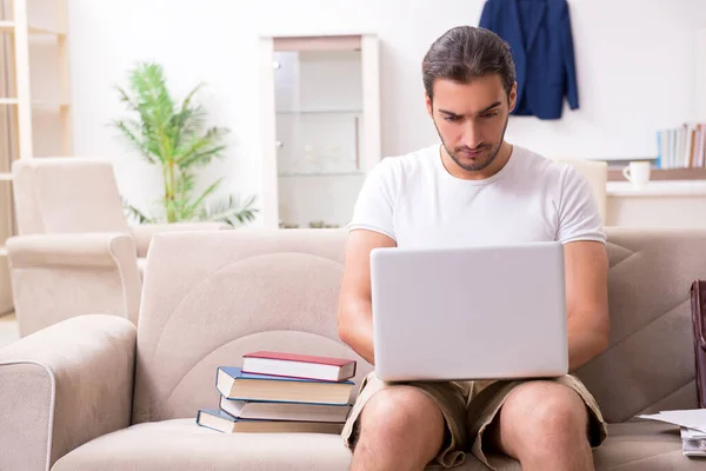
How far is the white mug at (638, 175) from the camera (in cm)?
443.0
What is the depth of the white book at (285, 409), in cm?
209.2
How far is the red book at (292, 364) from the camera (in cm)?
206.6
